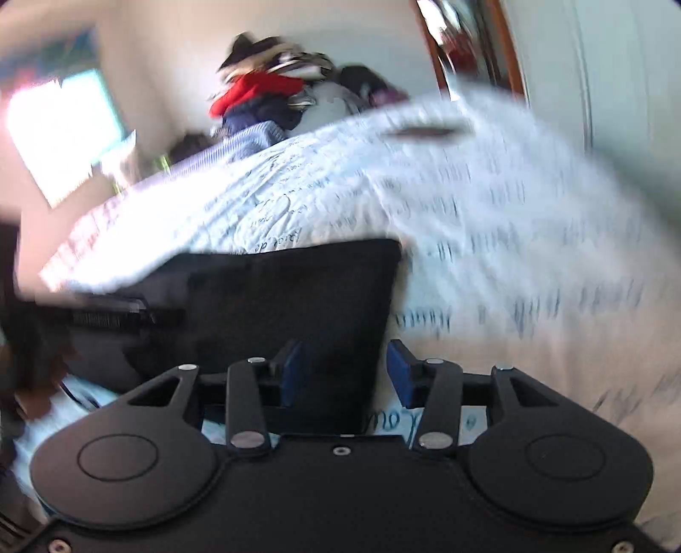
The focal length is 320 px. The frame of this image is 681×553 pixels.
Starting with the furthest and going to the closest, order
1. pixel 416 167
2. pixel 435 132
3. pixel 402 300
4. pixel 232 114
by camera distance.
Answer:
pixel 232 114, pixel 435 132, pixel 416 167, pixel 402 300

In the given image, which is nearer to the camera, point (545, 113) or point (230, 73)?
point (545, 113)

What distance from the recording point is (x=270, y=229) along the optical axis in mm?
373

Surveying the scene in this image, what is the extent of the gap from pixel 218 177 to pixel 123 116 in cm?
266.9

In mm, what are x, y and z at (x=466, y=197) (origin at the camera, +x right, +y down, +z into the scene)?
(109, -69, 259)

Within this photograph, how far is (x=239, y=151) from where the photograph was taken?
1170 millimetres

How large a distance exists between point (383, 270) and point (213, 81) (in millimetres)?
3115

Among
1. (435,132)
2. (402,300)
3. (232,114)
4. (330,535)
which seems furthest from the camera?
(232,114)

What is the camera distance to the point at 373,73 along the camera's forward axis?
2076 mm

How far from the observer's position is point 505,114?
1.272 feet

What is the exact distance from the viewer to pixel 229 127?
195.5cm

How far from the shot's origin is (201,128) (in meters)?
2.781

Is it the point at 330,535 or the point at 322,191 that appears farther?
the point at 322,191

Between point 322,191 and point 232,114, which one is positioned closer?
point 322,191

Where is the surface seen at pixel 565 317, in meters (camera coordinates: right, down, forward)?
(0.118, 0.022, 0.138)

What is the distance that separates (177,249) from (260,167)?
29.0 centimetres

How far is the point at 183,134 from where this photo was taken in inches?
112.06

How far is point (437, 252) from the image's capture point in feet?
0.725

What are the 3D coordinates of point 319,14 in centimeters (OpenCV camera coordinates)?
(-18.2, -206.1, 187.0)

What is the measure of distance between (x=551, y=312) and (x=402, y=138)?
0.393 meters

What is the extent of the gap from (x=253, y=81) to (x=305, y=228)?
195.1cm

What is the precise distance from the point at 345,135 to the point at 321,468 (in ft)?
2.099

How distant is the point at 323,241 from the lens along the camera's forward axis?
299mm
